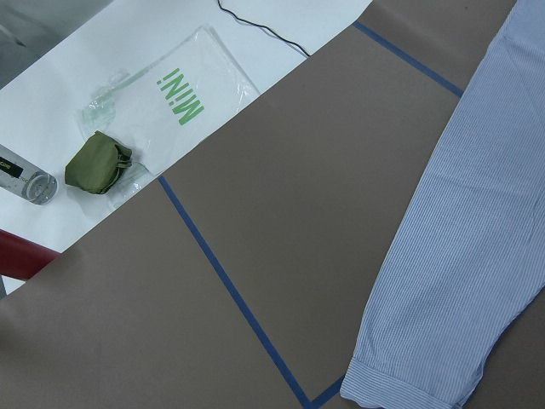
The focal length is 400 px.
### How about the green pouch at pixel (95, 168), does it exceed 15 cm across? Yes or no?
No

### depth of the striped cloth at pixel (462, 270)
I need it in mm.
441 mm

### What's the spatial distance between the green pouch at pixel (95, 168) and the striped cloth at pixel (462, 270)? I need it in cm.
66.5 cm

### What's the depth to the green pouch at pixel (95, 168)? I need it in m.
0.773 m

